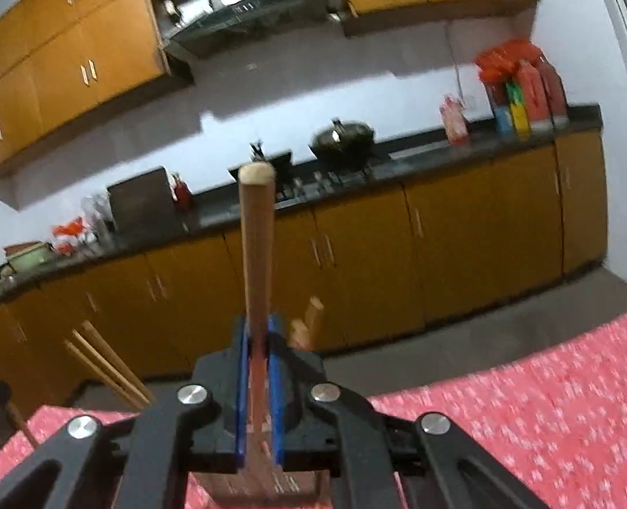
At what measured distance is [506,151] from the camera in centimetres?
132.1

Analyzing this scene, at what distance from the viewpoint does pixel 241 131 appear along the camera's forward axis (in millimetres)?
1826

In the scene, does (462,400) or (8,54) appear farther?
(8,54)

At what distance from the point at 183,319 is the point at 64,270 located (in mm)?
683

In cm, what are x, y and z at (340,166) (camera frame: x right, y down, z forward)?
(12.8, -39.8, 159.5)

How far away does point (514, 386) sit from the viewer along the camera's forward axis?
0.406 meters

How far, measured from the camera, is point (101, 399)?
62.24 inches

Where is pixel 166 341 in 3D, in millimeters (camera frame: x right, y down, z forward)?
(-695, 429, 1572)

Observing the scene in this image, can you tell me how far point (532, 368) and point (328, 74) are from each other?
1746 millimetres

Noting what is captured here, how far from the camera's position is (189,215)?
1.698m

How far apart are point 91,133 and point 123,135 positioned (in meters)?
0.246

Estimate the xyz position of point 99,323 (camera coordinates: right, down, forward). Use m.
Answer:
(-1.070, 0.369, 1.550)

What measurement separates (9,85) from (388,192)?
217.5cm

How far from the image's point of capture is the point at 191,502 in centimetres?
33.6

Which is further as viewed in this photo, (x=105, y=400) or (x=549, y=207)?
(x=105, y=400)

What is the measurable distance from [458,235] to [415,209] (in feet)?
0.753

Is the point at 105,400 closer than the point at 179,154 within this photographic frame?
Yes

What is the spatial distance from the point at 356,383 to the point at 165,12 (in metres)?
2.068

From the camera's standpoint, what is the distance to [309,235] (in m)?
1.421

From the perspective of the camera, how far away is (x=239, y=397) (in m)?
0.080

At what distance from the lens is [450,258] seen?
4.783ft
